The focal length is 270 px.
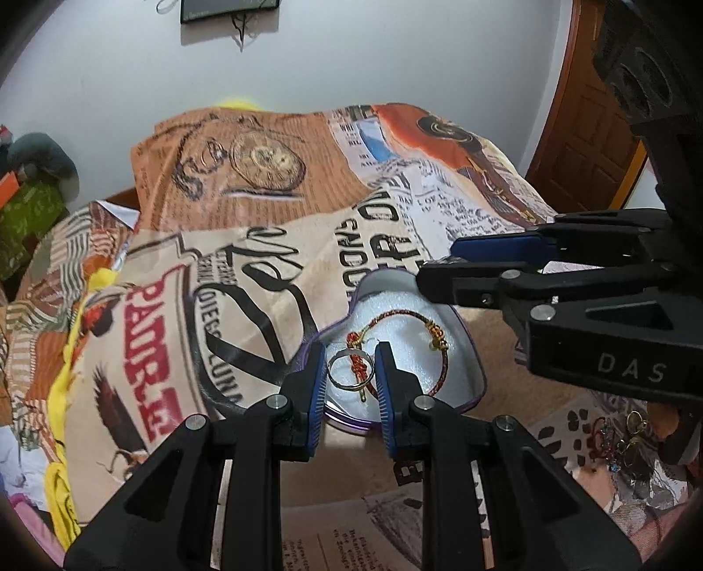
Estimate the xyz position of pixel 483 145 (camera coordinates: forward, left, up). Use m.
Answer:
(0.525, -0.312, 0.325)

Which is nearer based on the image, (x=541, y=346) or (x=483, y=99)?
(x=541, y=346)

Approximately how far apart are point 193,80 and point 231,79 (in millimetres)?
174

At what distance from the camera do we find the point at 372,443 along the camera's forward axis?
13.4 centimetres

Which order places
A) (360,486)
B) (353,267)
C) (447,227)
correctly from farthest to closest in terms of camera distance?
(447,227)
(353,267)
(360,486)

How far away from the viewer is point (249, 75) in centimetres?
84.3

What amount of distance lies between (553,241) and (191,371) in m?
0.21

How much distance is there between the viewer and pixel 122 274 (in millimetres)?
245

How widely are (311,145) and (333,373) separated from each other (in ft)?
1.52

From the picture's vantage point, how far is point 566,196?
1402 millimetres

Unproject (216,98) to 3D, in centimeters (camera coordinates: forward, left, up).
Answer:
(86.2, 58.9, 80.2)

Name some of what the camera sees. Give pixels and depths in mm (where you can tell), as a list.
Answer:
- heart-shaped box (397, 303): 167 mm
- bedspread (246, 272): 201 mm
- plain silver ring (338, 377)
- wooden door (584, 131)

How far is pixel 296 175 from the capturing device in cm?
40.5

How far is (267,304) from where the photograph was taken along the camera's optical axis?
175mm

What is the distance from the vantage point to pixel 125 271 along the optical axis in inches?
9.79

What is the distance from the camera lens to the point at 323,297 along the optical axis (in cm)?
18.5

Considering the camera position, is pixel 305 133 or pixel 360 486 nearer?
pixel 360 486

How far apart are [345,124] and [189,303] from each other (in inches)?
22.97
